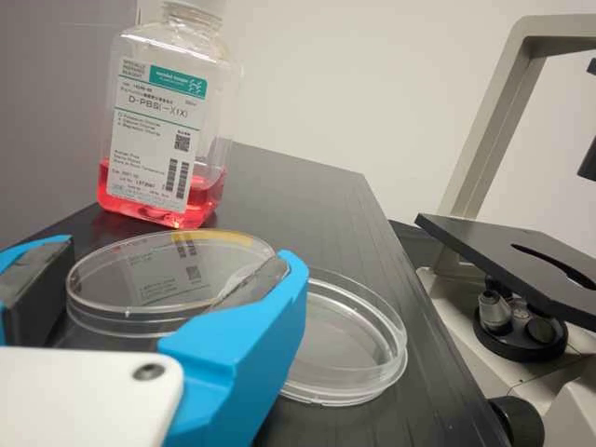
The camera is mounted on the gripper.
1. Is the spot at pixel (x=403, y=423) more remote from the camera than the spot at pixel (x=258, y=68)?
Nope
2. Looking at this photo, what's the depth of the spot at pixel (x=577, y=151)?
It's roughly 1.035 m from the lens.
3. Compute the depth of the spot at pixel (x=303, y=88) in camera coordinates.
1.042 m.
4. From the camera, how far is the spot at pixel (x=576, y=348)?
I'd say 0.358 m.
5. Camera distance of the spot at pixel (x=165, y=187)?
0.276 m.
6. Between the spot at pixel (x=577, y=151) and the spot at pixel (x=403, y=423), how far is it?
Around 1.123 m.
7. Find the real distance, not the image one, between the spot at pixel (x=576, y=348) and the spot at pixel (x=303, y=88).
~0.853 m
